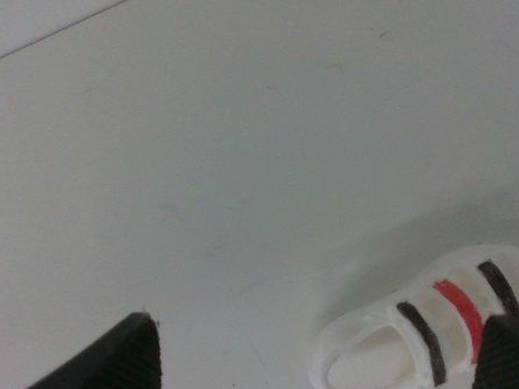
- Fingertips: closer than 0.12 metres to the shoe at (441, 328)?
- No.
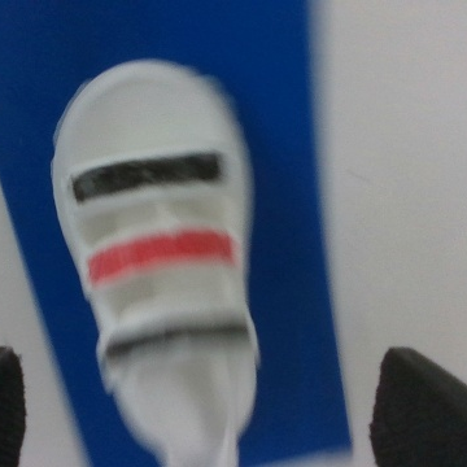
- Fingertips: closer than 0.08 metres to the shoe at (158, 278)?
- Yes.
